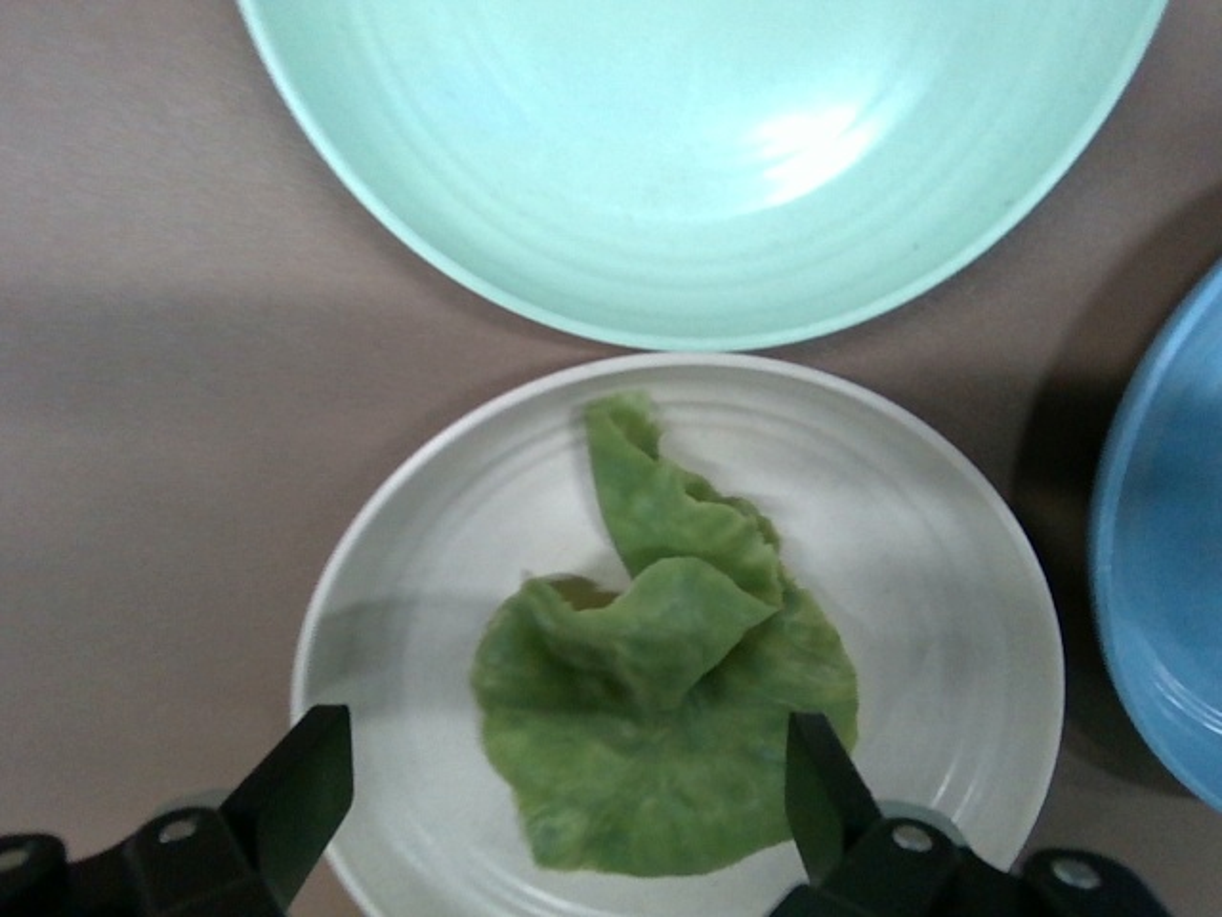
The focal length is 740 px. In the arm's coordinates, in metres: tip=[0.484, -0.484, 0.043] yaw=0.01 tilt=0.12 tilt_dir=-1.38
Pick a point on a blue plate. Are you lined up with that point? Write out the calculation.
Blue plate: pixel (1156, 514)
Where the gripper would land: (575, 673)
Gap right in the picture ≈ 0.155 m
Gap up in the picture ≈ 0.038 m
Picture right, in the arm's axes = (cos(yaw), sin(yaw)) = (cos(0.01), sin(0.01)) = (1.000, 0.010)
Picture up, in the arm's axes = (-sin(yaw), cos(yaw)) = (-0.010, 1.000)
Move = gap right × picture right + gap up × picture up = 0.155 × (1.000, 0.010) + 0.038 × (-0.010, 1.000) = (0.155, 0.040) m
New position = tip + move = (0.484, -0.484) + (0.155, 0.040) = (0.639, -0.444) m
Length of the move = √(0.155² + 0.040²) = 0.160 m
Lined up (within 0.02 m)? 0.160 ≥ 0.02, so no
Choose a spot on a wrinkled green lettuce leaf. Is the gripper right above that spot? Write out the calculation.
Wrinkled green lettuce leaf: pixel (638, 705)
Where the gripper would land: (575, 673)
Gap right in the picture ≈ 0.017 m
Gap up in the picture ≈ -0.008 m
Picture right, in the arm's axes = (cos(yaw), sin(yaw)) = (cos(0.01), sin(0.01)) = (1.000, 0.010)
Picture up, in the arm's axes = (-sin(yaw), cos(yaw)) = (-0.010, 1.000)
Move = gap right × picture right + gap up × picture up = 0.017 × (1.000, 0.010) + (-0.008) × (-0.010, 1.000) = (0.017, -0.008) m
New position = tip + move = (0.484, -0.484) + (0.017, -0.008) = (0.501, -0.492) m
Length of the move = √(0.017² + (-0.008)²) = 0.019 m
Lined up (within 0.02 m)? 0.019 < 0.02, so yes
